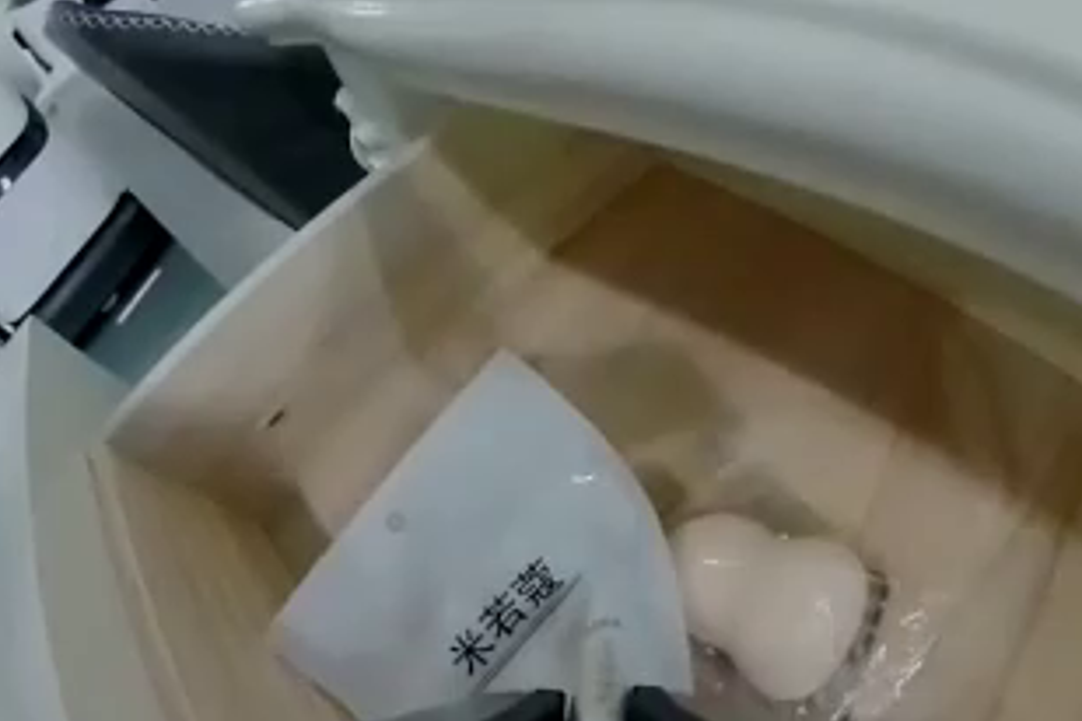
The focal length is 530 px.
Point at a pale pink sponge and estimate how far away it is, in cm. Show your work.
Pixel: (775, 600)
Edge pixels: (745, 676), (783, 534)
Apparent size = sqrt((783 - 745)^2 + (676 - 534)^2) = 147 px
Actual size: about 3.9 cm
Depth = focal length * actual size / apparent size = 530 * 3.9 / 147 = 14.1 cm
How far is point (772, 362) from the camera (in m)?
0.181
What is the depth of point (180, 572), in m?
0.131
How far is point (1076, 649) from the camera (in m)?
0.122
